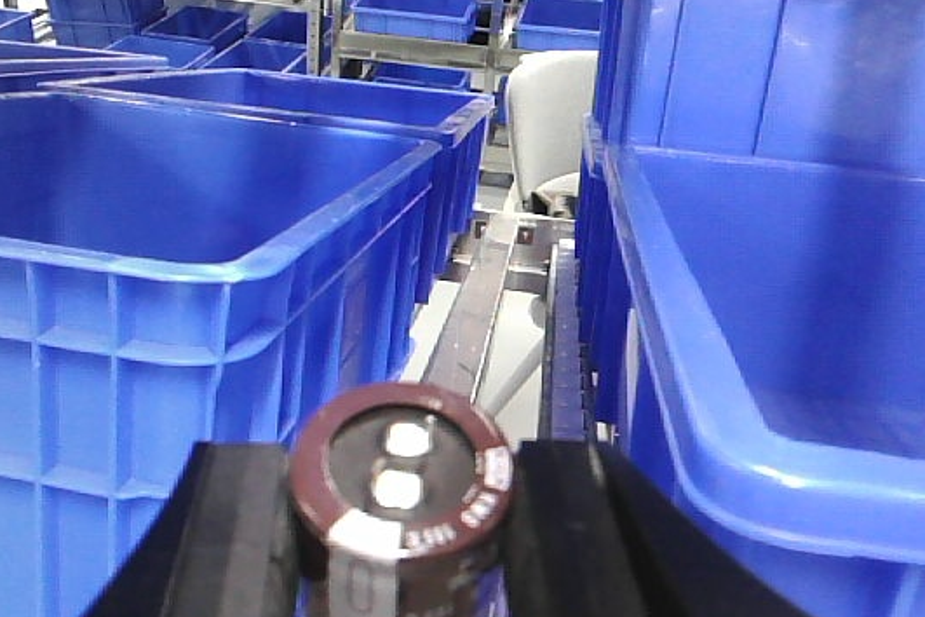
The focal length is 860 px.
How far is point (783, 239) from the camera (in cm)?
58.9
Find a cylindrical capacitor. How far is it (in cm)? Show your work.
Location: (403, 471)
Endpoints: (305, 549), (495, 549)
Span in pixels = 495 - 305 = 190 px
Real span: about 2.1 cm
Depth = focal length * real span / span in pixels = 860 * 2.1 / 190 = 9.5 cm
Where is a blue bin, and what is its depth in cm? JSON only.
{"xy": [112, 281], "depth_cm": 25.3}
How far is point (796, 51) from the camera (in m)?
0.564
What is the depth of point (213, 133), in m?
0.652
